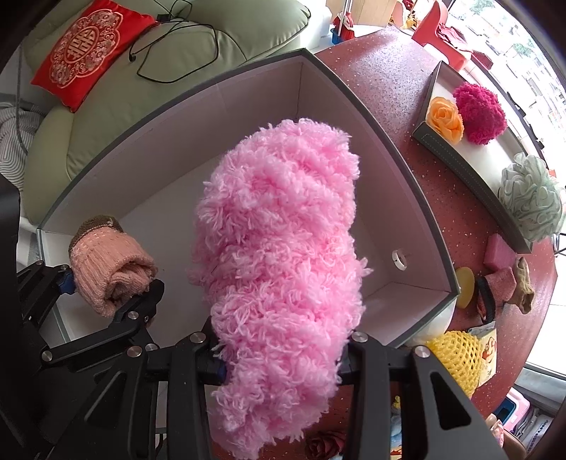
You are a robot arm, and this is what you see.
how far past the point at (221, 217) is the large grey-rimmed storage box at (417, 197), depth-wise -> I'd say 2.5 centimeters.
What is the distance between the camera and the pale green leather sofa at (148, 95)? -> Around 33.6 centimeters.
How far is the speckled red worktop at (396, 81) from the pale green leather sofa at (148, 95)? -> 47.9 centimeters or so.
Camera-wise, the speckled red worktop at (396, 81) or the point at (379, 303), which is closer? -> It's the point at (379, 303).
